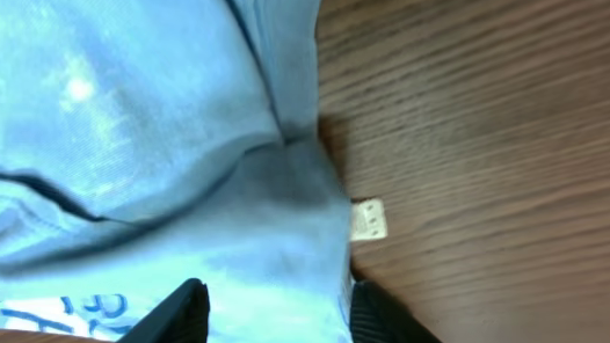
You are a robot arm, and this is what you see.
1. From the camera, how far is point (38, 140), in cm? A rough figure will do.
15 centimeters.
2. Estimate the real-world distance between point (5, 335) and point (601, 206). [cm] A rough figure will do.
40 centimeters.
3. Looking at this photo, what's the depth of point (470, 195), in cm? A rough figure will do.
16 centimeters.
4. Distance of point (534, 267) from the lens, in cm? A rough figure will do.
19 centimeters.
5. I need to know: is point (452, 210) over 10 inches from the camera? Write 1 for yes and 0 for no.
0
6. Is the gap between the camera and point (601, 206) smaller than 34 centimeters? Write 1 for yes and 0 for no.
1
